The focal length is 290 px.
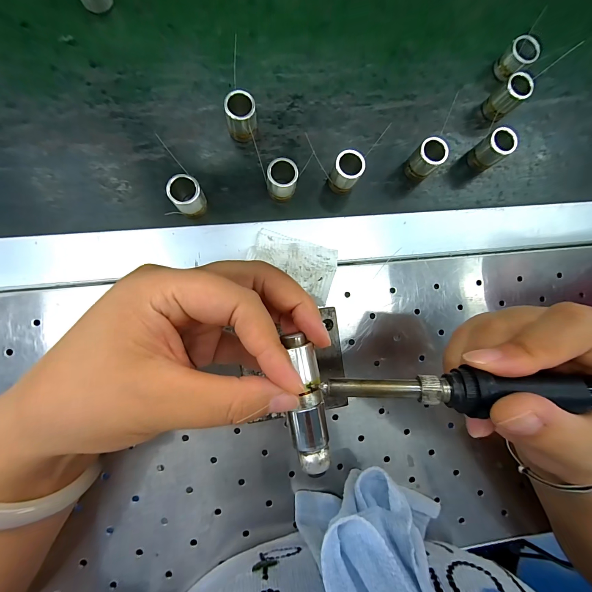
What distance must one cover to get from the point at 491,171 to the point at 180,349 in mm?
305

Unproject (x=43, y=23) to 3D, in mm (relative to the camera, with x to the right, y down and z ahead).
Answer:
(-206, -222, 237)

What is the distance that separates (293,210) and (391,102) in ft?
0.440

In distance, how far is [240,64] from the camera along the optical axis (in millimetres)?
251

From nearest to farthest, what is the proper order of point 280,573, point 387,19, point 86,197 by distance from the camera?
point 280,573 → point 86,197 → point 387,19

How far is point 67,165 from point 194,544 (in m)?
0.313

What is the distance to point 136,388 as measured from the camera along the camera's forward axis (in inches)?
4.46

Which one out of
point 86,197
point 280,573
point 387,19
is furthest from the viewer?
point 387,19

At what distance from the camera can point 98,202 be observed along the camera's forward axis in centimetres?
23.4

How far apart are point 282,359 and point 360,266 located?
0.685 m

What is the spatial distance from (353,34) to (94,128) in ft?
0.784

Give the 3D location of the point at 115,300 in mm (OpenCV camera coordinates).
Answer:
(-75, 2, 120)

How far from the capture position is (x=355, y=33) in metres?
0.262

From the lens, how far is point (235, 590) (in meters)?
0.148

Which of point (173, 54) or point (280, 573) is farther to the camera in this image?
point (173, 54)

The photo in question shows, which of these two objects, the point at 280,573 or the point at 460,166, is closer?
the point at 280,573

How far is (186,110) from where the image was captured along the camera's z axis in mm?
245

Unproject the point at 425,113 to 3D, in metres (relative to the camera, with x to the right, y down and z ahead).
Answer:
(0.118, -0.167, 0.265)

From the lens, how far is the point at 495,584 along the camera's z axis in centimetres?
15.0

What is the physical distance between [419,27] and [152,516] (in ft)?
1.564

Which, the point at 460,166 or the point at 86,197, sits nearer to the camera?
the point at 86,197

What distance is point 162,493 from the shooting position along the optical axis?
0.735 ft

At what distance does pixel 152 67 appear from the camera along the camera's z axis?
0.801 feet
